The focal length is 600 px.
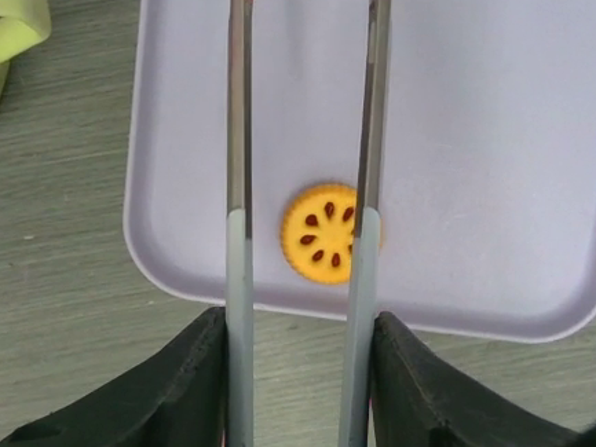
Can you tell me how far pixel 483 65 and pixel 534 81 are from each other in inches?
0.95

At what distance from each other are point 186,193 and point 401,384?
19.4 centimetres

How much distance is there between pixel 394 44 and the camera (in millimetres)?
265

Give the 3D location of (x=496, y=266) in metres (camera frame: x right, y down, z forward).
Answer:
(0.093, 0.020, 0.275)

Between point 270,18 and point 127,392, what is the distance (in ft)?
0.69

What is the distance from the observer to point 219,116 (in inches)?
10.63

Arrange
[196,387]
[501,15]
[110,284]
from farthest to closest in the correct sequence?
[110,284] > [501,15] > [196,387]

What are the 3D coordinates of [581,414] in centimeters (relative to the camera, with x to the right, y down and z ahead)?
(14.0, 9.4, 28.5)

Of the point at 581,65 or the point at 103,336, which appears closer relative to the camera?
the point at 581,65

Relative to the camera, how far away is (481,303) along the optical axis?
0.28m

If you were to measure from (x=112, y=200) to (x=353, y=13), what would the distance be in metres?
0.14

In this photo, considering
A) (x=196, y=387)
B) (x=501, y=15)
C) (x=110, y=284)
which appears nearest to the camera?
(x=196, y=387)

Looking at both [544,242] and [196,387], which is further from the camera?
[544,242]

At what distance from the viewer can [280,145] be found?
27.1 cm

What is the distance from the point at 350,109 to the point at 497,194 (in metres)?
0.08

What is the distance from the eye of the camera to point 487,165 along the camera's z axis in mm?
270

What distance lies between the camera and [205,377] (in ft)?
0.35

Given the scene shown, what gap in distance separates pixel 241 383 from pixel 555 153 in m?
0.20

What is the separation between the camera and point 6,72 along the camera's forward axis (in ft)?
0.87

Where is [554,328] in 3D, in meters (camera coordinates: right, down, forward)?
(0.119, 0.049, 0.272)

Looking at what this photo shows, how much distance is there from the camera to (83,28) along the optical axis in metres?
0.27

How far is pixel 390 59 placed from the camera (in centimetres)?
26.6

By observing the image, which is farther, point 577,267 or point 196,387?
point 577,267
